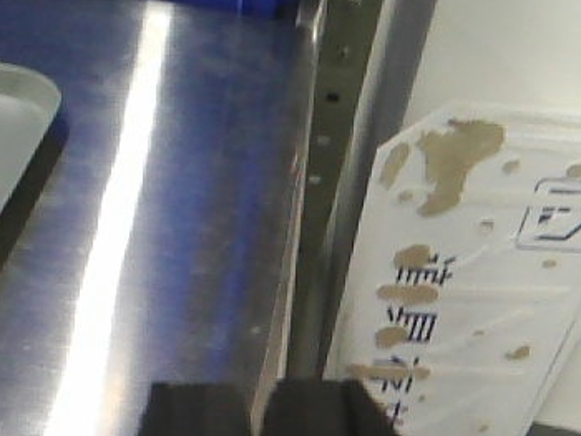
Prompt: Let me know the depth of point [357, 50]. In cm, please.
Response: 72.9 cm

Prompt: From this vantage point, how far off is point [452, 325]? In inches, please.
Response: 39.2 in

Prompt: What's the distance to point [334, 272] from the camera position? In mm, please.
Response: 987 mm

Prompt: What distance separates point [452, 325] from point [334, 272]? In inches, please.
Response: 6.1 in

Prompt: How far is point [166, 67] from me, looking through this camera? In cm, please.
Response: 50.7 cm

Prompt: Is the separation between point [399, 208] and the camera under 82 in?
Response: Yes

